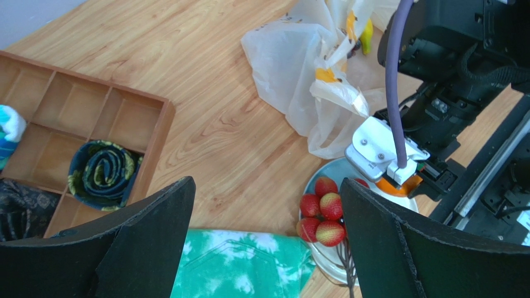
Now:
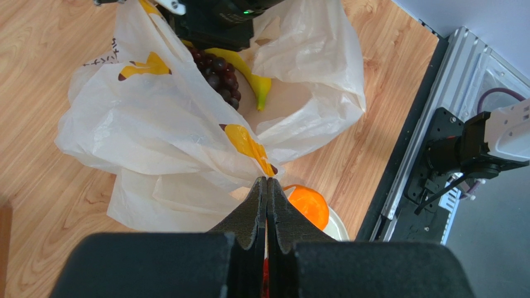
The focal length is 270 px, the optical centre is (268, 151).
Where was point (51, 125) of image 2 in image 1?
[212, 64]
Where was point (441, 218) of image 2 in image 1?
[518, 234]
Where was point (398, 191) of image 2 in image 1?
[473, 196]
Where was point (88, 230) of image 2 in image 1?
[217, 141]
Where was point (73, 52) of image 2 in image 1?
[238, 21]
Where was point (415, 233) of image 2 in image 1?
[485, 239]
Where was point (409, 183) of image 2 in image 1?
[486, 191]
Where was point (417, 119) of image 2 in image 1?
[503, 139]
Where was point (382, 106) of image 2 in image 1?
hidden
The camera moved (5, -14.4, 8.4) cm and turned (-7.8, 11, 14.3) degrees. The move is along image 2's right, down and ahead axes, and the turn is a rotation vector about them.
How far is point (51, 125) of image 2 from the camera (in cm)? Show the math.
In image 1: (212, 64)
Lens distortion: small
With the camera's turn undone = (212, 64) rotated by (7.8, -11, -14.3) degrees = (123, 40)
Shift in y = 40 - 125 = -85 px
Pixels from centre = 40 - 151 = -111 px
Depth = (focal length * move down - pixels from centre * move ahead) / shift = (270 * (-14.4) - (-111) * 8.4) / (-85) = (-3888 - (-932.4)) / (-85) = -2955.6 / (-85) = 34.8 cm
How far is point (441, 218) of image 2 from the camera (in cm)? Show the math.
In image 1: (518, 234)
Lens distortion: small
With the camera's turn undone = (518, 234) rotated by (7.8, -11, -14.3) degrees = (439, 139)
Shift in y = 139 - 218 = -79 px
Pixels from centre = 139 - 151 = -12 px
Depth = (focal length * move down - pixels from centre * move ahead) / shift = (270 * (-14.4) - (-12) * 8.4) / (-79) = (-3888 - (-100.8)) / (-79) = -3787.2 / (-79) = 47.9 cm
